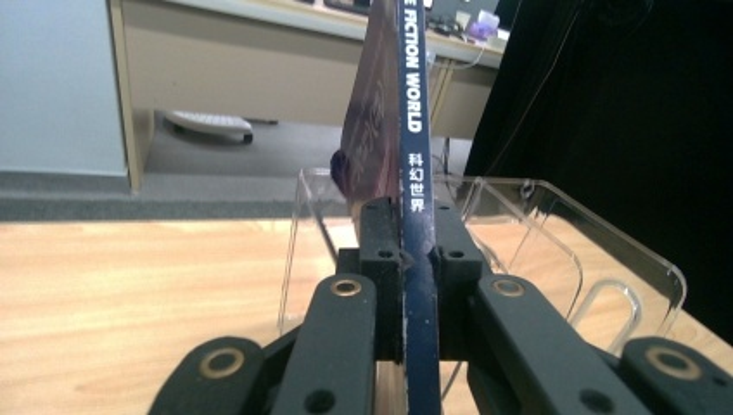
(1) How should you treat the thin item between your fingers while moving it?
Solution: Keep a firm but gentle grip and move it slowly so its cover and pages don't bend or tear.
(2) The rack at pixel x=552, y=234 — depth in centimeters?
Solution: 32.9 cm
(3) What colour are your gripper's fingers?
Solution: Black.
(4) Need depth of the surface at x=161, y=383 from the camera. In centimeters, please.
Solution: 25.4 cm
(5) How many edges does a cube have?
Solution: Twelve.
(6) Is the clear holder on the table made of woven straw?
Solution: No, it looks like transparent plastic.
